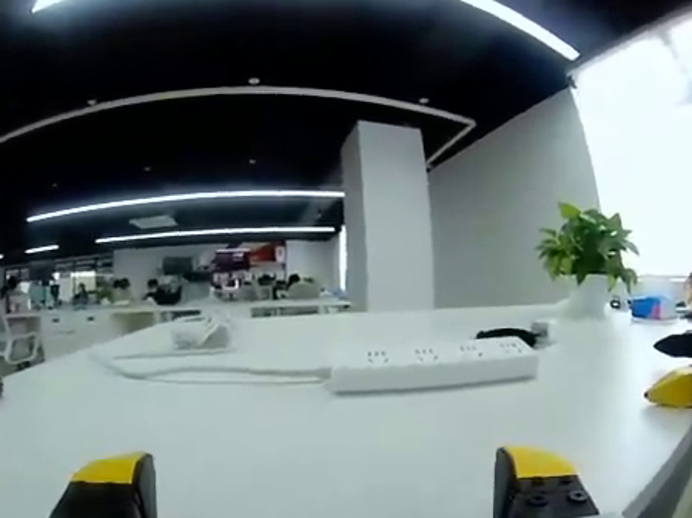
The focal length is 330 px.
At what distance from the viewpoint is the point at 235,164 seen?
153.32 inches

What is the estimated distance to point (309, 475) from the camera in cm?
13.3

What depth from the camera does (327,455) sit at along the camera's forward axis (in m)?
0.15

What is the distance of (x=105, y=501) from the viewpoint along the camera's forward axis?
1.88 inches

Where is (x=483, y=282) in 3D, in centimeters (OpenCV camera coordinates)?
(132.6, 19.8, 295.2)

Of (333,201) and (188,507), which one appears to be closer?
(188,507)

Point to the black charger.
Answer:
(509,332)

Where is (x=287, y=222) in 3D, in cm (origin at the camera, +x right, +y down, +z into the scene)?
(-88.8, -56.4, 494.8)

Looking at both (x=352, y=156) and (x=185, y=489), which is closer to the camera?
(x=185, y=489)

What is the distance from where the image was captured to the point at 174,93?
2343 mm

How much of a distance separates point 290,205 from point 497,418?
4.87m

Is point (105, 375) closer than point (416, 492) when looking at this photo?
No

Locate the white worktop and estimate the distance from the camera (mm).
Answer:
(302, 457), 151 mm

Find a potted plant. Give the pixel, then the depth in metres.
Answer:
[589,252], 0.798 metres

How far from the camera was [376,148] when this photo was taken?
3144mm

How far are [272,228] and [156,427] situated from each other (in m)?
4.90

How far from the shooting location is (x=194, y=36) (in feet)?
5.88

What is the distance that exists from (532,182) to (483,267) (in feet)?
3.20

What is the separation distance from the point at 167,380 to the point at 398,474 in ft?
0.89

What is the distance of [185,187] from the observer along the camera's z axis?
407.8 centimetres

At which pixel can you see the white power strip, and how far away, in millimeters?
(432,366), 264 millimeters
